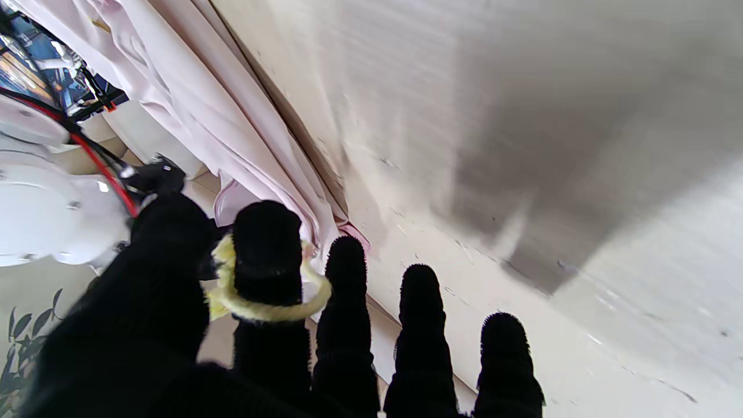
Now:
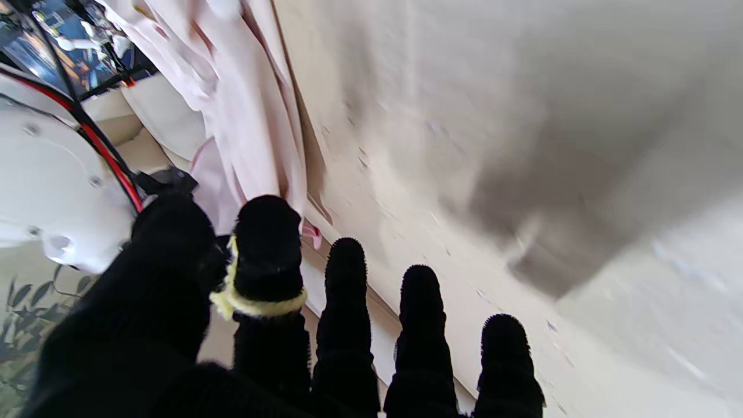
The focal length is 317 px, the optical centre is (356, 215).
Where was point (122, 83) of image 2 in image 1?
[103, 108]
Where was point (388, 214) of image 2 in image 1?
[377, 222]
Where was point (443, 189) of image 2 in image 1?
[423, 203]
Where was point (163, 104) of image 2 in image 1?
[146, 124]
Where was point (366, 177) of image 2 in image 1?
[356, 192]
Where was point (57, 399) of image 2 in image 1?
on the gripper
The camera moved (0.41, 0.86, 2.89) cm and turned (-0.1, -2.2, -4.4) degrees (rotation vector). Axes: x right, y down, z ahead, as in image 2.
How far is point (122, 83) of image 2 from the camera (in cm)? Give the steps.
In image 1: (103, 108)
Lens distortion: small
With the camera's turn undone = (103, 108) rotated by (0.1, 2.2, 4.4) degrees = (131, 92)
Disparity in x = 131 - 122 = 9 px, too small to triangulate
Estimated depth: about 87.4 cm
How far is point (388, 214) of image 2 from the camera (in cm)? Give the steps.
In image 1: (377, 222)
Lens distortion: small
With the camera's turn undone = (377, 222) rotated by (0.1, 2.2, 4.4) degrees = (389, 224)
Disparity in y = 224 - 214 = 10 px
Pixels from centre = 224 - 215 = 9 px
Depth = (focal length * move down - pixels from centre * move ahead) / disparity = (317 * 0.86 - 9 * 2.89) / 10 = (272.62 - 26.01) / 10 = 246.61 / 10 = 24.7 cm
